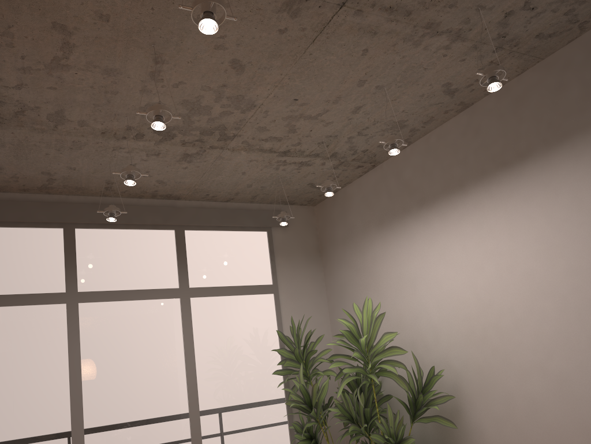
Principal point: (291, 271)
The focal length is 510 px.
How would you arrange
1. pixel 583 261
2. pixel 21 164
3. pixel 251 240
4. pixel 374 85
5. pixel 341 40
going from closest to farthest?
pixel 341 40 → pixel 583 261 → pixel 374 85 → pixel 21 164 → pixel 251 240

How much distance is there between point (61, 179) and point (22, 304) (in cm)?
112

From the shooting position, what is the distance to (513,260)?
3556 millimetres

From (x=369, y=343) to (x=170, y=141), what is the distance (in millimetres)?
2168

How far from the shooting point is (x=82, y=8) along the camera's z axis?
7.83 feet

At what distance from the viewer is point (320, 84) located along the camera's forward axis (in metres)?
3.30

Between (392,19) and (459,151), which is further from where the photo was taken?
(459,151)

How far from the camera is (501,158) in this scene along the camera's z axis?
362 centimetres

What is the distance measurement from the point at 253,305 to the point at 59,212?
6.70 feet

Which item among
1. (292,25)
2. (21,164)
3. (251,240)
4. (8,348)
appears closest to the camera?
(292,25)

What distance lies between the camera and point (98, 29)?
2.54 metres

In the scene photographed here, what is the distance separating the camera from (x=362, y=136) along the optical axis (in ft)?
13.7

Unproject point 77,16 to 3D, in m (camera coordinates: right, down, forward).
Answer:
(-1.03, -1.22, 2.43)

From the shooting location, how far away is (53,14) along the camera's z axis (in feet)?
7.89

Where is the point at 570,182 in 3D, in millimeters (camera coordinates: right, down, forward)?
(1737, -551, 3174)

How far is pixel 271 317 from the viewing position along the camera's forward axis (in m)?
5.38

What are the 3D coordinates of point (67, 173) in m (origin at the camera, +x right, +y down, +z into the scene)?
(-1.85, -0.81, 4.21)

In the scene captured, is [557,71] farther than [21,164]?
No

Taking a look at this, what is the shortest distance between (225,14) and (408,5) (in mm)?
1176

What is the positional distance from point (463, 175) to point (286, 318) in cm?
241

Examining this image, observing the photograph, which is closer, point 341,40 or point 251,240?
point 341,40

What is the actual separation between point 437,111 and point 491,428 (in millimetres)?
2402

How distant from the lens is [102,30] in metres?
2.55
